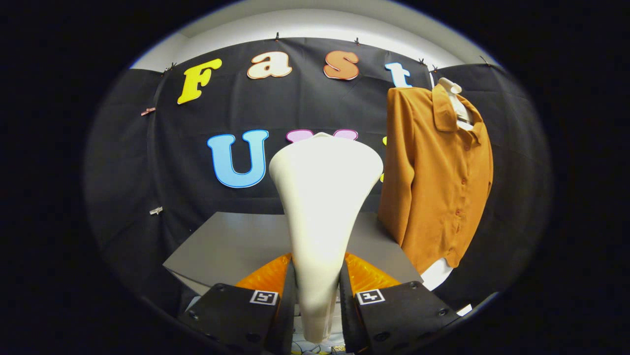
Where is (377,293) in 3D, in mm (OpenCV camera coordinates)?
(31, 66, 61)

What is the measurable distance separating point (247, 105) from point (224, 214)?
587 mm

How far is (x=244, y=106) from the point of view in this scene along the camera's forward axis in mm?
645

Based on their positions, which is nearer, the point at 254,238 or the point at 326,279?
the point at 326,279

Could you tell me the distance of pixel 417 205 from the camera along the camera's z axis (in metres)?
0.300

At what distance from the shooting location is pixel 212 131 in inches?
25.50

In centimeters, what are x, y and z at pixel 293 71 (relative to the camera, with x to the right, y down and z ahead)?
(-13.1, -66.7, 62.9)

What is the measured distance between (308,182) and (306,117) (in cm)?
72.5

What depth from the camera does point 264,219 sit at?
1.412 feet

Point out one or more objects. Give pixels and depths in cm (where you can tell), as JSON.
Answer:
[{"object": "pale hanger", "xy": [455, 98]}, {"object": "rust-orange shirt", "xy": [435, 183], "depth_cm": 29.3}, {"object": "grey bench", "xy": [231, 246], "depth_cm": 31.4}, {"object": "garment steamer", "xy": [322, 211], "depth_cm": 11.0}]

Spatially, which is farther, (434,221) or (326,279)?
(434,221)

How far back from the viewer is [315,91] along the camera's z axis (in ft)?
2.276

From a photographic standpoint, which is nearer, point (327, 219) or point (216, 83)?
point (327, 219)

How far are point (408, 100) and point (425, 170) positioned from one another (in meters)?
0.177

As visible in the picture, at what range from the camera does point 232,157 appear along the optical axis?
2.343 ft

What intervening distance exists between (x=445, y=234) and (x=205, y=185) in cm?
104.8

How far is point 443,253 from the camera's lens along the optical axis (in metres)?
0.326

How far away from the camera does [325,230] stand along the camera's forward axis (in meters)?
0.108
